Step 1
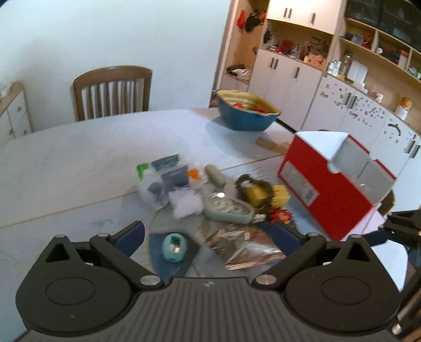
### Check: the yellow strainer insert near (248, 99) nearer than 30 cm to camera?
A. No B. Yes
A

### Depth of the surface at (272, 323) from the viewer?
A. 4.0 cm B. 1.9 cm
A

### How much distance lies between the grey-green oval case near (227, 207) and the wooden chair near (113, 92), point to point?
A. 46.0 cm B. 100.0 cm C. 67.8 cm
B

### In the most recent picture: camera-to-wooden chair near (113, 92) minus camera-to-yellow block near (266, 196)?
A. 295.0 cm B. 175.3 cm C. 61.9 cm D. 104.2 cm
C

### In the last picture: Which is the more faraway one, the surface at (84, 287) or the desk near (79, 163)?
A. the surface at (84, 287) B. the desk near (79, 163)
B

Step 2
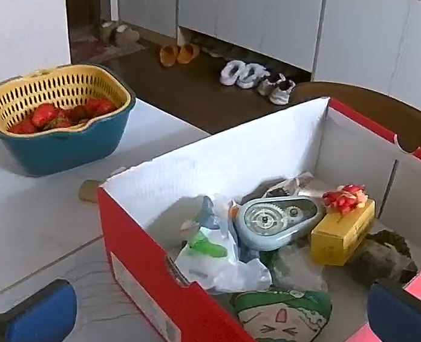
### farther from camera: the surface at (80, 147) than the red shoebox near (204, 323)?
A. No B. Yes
B

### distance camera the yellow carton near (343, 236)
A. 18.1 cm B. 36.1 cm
B

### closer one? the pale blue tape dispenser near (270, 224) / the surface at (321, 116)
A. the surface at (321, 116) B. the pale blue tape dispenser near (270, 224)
B

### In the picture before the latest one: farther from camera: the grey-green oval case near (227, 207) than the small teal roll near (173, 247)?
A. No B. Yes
B

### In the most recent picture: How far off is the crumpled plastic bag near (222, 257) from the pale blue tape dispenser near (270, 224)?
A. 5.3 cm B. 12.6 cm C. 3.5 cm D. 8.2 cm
D

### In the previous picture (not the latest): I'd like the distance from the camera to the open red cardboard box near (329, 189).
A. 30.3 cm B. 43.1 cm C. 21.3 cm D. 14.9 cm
A

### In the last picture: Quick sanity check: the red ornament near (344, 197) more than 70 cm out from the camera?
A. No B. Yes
A

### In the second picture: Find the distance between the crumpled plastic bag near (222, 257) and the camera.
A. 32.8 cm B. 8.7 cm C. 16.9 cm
A

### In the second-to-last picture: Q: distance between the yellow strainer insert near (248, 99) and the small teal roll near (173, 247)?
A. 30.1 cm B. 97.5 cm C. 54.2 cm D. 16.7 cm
C

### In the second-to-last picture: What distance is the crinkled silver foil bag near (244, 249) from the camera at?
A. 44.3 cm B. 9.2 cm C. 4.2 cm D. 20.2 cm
D

